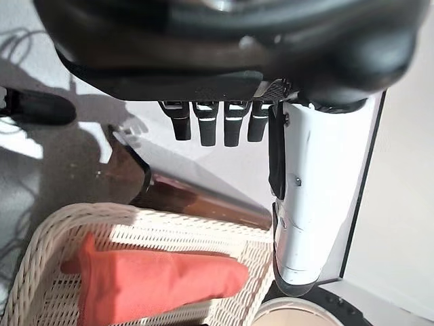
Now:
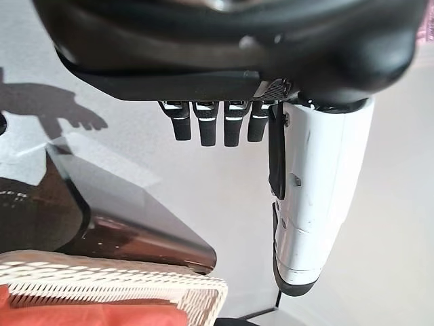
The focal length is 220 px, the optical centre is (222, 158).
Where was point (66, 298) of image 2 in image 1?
[141, 245]
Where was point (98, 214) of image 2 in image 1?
[157, 172]
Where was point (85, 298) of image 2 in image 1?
[156, 246]
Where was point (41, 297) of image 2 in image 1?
[120, 243]
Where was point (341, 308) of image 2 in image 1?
[416, 279]
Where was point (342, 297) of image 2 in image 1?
[416, 267]
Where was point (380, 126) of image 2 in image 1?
out of view
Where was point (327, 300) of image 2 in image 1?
[399, 270]
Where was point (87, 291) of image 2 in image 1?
[157, 239]
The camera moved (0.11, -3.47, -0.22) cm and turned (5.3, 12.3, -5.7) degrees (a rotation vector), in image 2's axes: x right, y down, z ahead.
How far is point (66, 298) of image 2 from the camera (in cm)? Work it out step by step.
Match in image 1: (141, 245)
Lens distortion: small
With the camera's turn undone = (141, 245) rotated by (-5.3, -12.3, 5.7) degrees = (65, 269)
Shift in y = 269 − 298 = -29 px
Pixels from centre = 269 − 158 = 111 px
Depth = (focal length × move down − pixels from centre × move ahead) ÷ shift = (220 × (-3.47) − 111 × (-0.22)) ÷ (-29) = (-763.4 − (-24.42)) ÷ (-29) = -738.98 ÷ (-29) = 25.5 cm
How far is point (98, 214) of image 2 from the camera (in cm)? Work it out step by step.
Match in image 1: (157, 172)
Lens distortion: small
With the camera's turn undone = (157, 172) rotated by (-5.3, -12.3, 5.7) degrees = (98, 185)
Shift in y = 185 − 214 = -29 px
Pixels from centre = 185 − 158 = 27 px
Depth = (focal length × move down − pixels from centre × move ahead) ÷ shift = (220 × (-3.47) − 27 × (-0.22)) ÷ (-29) = (-763.4 − (-5.94)) ÷ (-29) = -757.46 ÷ (-29) = 26.1 cm
